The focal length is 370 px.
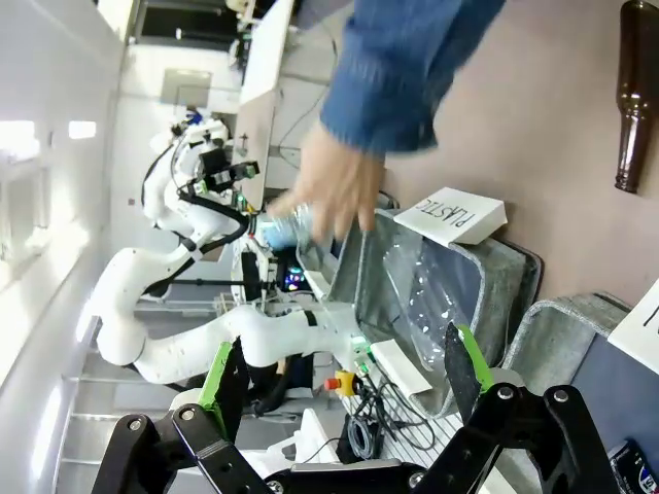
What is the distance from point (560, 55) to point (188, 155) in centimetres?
72.8

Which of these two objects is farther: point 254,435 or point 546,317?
point 254,435

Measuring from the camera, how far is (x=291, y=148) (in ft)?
6.579

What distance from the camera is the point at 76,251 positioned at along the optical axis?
3.764 meters

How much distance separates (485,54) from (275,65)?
1.581 m

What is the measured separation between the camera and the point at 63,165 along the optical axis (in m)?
3.208

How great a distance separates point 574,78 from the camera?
341 mm

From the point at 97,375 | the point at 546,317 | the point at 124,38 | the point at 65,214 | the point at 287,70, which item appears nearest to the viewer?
the point at 546,317

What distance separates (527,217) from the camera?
0.424m

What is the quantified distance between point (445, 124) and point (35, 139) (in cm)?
352.8

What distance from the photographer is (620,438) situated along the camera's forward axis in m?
0.268

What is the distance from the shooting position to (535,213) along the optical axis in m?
0.412

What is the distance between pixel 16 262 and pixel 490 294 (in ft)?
11.070

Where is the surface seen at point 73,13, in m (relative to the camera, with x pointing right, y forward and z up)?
(-2.718, 2.690, 2.551)

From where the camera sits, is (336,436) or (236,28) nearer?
(336,436)

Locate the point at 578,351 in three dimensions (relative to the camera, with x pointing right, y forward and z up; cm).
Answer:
(26.5, 32.9, -10.4)

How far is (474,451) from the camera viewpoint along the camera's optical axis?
78 millimetres

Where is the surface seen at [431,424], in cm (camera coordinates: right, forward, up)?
(23.5, 78.2, -39.3)

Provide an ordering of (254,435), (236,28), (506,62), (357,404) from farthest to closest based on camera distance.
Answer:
(236,28) → (254,435) → (357,404) → (506,62)

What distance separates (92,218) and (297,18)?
3749 mm

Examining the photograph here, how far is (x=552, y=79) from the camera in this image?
0.371m

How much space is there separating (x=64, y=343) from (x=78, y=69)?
3.059 metres

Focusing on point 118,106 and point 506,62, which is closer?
point 506,62
